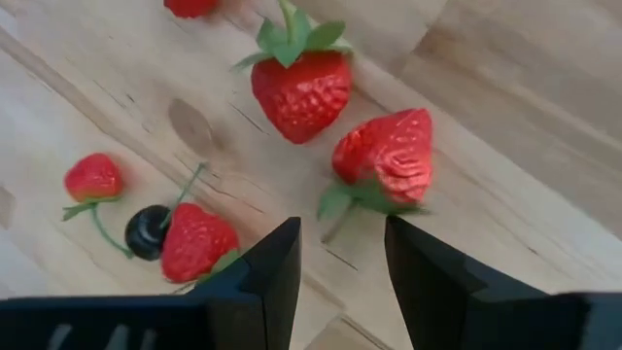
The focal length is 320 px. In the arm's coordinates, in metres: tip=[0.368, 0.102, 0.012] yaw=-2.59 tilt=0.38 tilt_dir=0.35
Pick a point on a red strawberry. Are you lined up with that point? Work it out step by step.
Red strawberry: pixel (201, 238)
Going straight down, the gripper lands at: (358, 211)
Error right in the picture: about -0.059 m
Error up in the picture: about -0.012 m
Picture right, in the arm's axes = (cos(yaw), sin(yaw)) = (cos(-2.59), sin(-2.59)) = (-0.852, -0.524)
Picture up, in the arm's axes = (-sin(yaw), cos(yaw)) = (0.524, -0.852)
Move = error right * picture right + error up * picture up = -0.059 * (-0.852, -0.524) + (-0.012) * (0.524, -0.852) = (0.044, 0.041) m
Goal = tip + move = (0.368, 0.102) + (0.044, 0.041) = (0.412, 0.143) m
Length of the move = sqrt(0.044^2 + 0.041^2) = 0.060 m
Lined up (within 0.02 m)? 0.060 >= 0.02, so no
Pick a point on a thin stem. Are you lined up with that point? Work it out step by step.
Thin stem: pixel (201, 164)
Going straight down, the gripper lands at: (358, 211)
Error right in the picture: about -0.072 m
Error up in the picture: about 0.013 m
Picture right, in the arm's axes = (cos(yaw), sin(yaw)) = (cos(-2.59), sin(-2.59)) = (-0.852, -0.524)
Picture up, in the arm's axes = (-sin(yaw), cos(yaw)) = (0.524, -0.852)
Move = error right * picture right + error up * picture up = -0.072 * (-0.852, -0.524) + 0.013 * (0.524, -0.852) = (0.068, 0.027) m
Goal = tip + move = (0.368, 0.102) + (0.068, 0.027) = (0.436, 0.129) m
Length of the move = sqrt(0.068^2 + 0.027^2) = 0.073 m
Lined up (within 0.02 m)? 0.073 >= 0.02, so no
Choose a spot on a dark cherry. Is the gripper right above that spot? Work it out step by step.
Dark cherry: pixel (146, 236)
Going straight down, the gripper lands at: (358, 211)
Error right in the picture: about -0.090 m
Error up in the picture: about -0.017 m
Picture right, in the arm's axes = (cos(yaw), sin(yaw)) = (cos(-2.59), sin(-2.59)) = (-0.852, -0.524)
Picture up, in the arm's axes = (-sin(yaw), cos(yaw)) = (0.524, -0.852)
Move = error right * picture right + error up * picture up = -0.090 * (-0.852, -0.524) + (-0.017) * (0.524, -0.852) = (0.068, 0.062) m
Goal = tip + move = (0.368, 0.102) + (0.068, 0.062) = (0.436, 0.164) m
Length of the move = sqrt(0.068^2 + 0.062^2) = 0.092 m
Lined up (within 0.02 m)? 0.092 >= 0.02, so no
